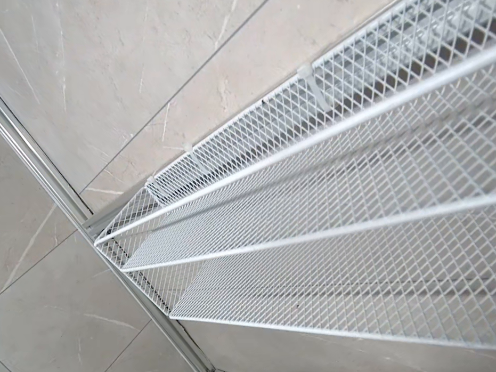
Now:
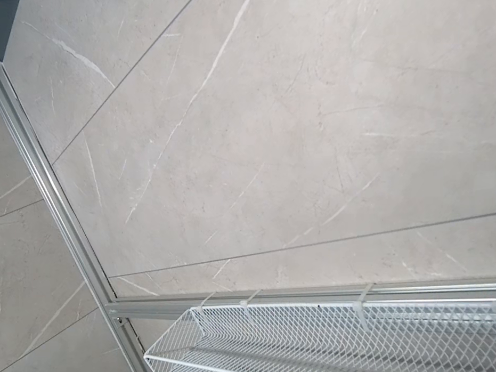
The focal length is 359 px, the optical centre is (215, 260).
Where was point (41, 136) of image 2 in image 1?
out of view
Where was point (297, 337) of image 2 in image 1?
[263, 176]
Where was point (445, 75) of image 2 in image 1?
out of view
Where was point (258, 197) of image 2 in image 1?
out of view
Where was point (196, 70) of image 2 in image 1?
out of view
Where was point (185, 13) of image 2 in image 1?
out of view
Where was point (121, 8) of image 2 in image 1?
out of view
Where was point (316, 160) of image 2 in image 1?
out of view
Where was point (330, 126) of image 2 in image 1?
out of view
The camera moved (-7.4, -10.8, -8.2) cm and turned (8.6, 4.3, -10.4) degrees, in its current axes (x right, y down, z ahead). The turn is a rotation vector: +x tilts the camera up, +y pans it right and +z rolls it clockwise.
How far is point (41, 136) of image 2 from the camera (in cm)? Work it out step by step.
In image 1: out of view, so can't triangulate
Estimated depth ≈ 73.0 cm
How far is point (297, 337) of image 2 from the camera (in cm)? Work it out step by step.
In image 1: (263, 176)
Lens distortion: small, but non-square pixels can throw off triangulation
Estimated depth ≈ 45.3 cm
